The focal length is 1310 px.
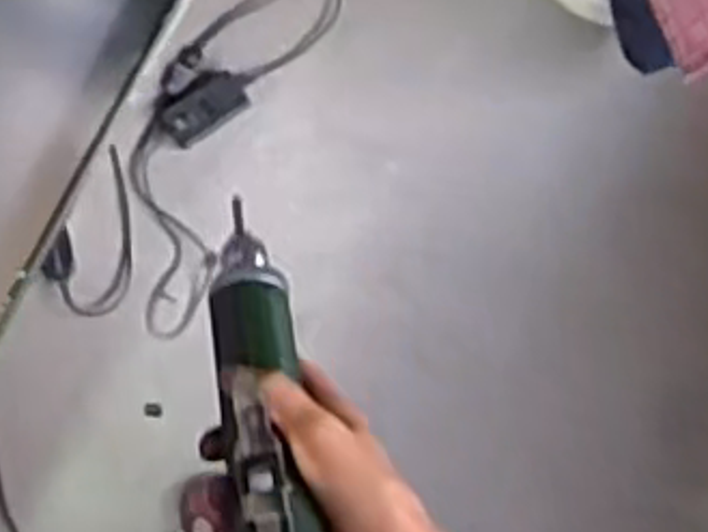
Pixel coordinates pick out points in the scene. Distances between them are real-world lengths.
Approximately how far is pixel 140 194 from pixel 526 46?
49.0 centimetres

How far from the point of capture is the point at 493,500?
1664 mm

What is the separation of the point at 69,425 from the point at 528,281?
581mm

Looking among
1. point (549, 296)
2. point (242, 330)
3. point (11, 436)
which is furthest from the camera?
point (549, 296)

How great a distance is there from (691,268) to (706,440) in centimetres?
21.6

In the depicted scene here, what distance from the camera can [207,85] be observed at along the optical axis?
1528 mm

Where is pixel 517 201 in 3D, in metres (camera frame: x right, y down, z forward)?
(0.193, -0.077, 1.611)

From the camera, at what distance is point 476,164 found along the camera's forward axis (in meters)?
1.597

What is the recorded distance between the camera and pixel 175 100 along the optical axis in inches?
59.87

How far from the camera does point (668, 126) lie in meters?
1.670

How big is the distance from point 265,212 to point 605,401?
489 millimetres

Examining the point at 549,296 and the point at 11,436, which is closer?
the point at 11,436

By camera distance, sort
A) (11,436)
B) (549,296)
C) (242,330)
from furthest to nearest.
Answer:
(549,296)
(11,436)
(242,330)

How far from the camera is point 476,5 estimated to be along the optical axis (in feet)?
5.210

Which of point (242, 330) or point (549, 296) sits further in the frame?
point (549, 296)

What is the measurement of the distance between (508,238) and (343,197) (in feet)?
0.679

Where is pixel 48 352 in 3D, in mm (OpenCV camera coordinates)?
(-352, 99, 1482)

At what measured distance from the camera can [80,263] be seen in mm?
1491

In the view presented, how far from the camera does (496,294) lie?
5.348ft

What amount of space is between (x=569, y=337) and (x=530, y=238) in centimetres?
13.5

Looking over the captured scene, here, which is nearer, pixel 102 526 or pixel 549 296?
pixel 102 526

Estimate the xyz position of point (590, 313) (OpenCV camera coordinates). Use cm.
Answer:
(28.9, 5.9, 167.0)

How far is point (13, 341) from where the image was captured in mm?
1466
